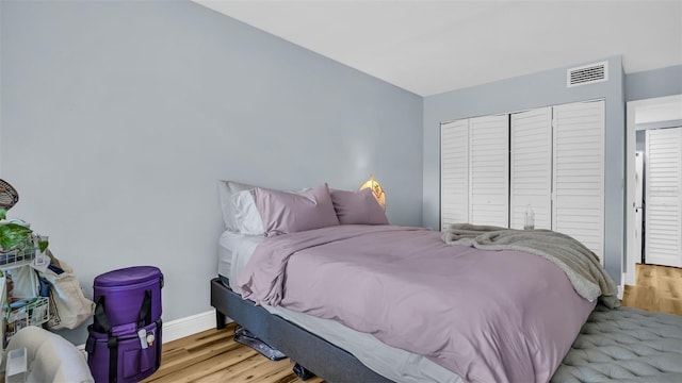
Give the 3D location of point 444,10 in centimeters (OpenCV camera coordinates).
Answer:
(79, -139, 257)

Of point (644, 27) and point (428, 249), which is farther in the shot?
point (644, 27)

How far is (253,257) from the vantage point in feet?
6.81

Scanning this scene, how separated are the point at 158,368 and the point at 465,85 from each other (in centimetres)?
438

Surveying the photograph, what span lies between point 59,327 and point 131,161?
3.32 feet

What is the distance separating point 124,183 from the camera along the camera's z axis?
7.06 feet

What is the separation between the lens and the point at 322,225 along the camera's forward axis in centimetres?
253

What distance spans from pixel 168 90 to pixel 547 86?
3.92m

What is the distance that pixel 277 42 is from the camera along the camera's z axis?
118 inches

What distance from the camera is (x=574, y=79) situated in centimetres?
367

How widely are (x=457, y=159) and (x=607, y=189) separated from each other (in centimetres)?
168

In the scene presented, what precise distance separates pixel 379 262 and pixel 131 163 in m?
1.73

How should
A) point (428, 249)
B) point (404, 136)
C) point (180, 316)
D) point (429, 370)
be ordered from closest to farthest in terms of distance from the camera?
point (429, 370), point (428, 249), point (180, 316), point (404, 136)

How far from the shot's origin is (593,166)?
3.61 metres

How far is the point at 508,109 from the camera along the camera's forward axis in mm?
4152

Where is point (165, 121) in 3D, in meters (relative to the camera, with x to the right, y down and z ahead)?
(-1.22, -0.48, 2.33)

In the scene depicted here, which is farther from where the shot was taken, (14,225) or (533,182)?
(533,182)

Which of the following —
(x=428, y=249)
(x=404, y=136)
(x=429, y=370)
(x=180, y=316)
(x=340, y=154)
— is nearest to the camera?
(x=429, y=370)

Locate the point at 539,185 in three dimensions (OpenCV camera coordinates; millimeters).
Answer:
(2353, -69, 3973)

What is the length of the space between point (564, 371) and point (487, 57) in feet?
10.3

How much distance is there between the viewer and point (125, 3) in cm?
214

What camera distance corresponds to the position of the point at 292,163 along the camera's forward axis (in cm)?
312

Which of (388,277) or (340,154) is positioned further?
(340,154)
